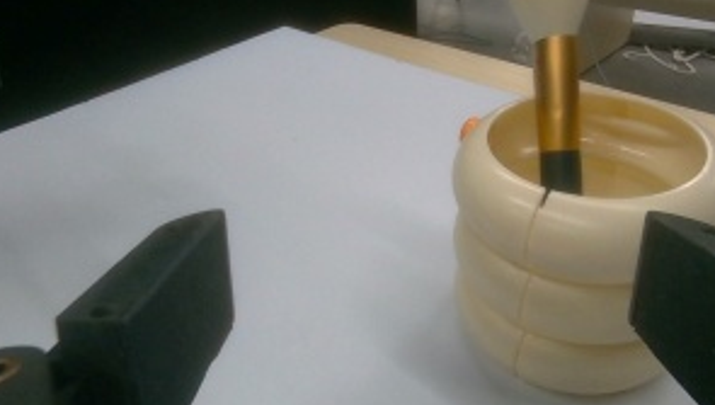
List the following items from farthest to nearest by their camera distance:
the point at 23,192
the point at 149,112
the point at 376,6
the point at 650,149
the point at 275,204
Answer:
the point at 376,6 → the point at 149,112 → the point at 23,192 → the point at 275,204 → the point at 650,149

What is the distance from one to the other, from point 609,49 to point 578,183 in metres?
2.12

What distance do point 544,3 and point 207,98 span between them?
36.5 cm

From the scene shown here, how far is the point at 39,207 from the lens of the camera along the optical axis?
388mm

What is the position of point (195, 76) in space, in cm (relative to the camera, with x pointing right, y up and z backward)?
(-16.6, 13.0, -55.0)

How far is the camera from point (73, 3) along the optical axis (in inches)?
30.82

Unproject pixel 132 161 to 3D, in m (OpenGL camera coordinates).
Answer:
(-0.178, 0.033, -0.426)

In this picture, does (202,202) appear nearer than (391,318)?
No

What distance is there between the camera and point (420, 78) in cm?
49.2

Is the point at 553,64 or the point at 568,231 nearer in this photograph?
the point at 568,231

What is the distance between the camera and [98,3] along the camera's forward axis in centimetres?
80.7

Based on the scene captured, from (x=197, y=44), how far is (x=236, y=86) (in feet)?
1.58

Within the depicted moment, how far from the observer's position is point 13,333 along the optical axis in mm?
292

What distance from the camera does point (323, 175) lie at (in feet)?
1.25

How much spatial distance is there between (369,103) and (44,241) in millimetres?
266

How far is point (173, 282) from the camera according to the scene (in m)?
0.08

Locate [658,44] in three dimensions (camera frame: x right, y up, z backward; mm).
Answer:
(1233, 646, -2090)

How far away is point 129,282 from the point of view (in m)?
0.07

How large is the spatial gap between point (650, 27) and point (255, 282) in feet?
7.61

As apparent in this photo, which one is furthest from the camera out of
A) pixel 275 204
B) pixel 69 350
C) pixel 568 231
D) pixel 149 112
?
pixel 149 112

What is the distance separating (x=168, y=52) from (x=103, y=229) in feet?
2.07

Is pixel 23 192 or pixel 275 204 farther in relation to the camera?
pixel 23 192

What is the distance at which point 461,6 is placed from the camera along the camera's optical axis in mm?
2736
